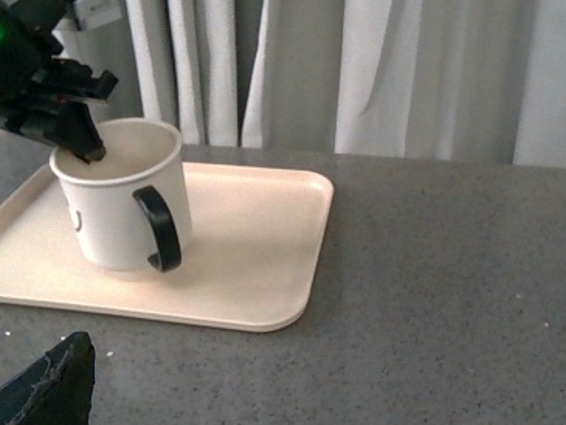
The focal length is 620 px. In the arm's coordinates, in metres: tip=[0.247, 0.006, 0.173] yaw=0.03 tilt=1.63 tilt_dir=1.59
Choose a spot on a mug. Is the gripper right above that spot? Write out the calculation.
Mug: pixel (129, 200)
Where the gripper would land: below the image
Offset right in the image ≈ -0.128 m
Offset up in the image ≈ 0.305 m
Image right, in the arm's axes = (cos(yaw), sin(yaw)) = (cos(0.03), sin(0.03)) = (1.000, 0.030)
Image up, in the arm's axes = (-sin(yaw), cos(yaw)) = (-0.030, 1.000)
Move = offset right × image right + offset up × image up = -0.128 × (1.000, 0.030) + 0.305 × (-0.030, 1.000) = (-0.137, 0.301) m
Target = tip + move = (0.247, 0.006) + (-0.137, 0.301) = (0.110, 0.307) m
Length of the move = √((-0.137)² + 0.301²) = 0.331 m
Lined up (within 0.02 m)? 0.331 ≥ 0.02, so no
